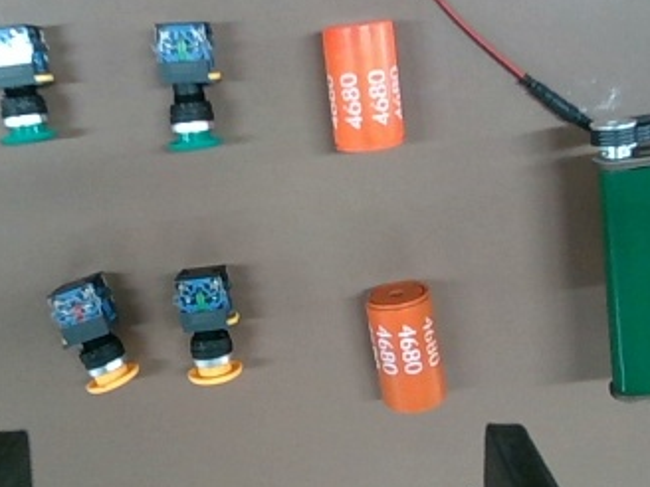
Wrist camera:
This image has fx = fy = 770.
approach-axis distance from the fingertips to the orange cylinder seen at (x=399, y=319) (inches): 13.4
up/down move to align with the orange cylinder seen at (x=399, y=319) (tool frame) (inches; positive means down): 3.0
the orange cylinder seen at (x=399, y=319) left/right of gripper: right
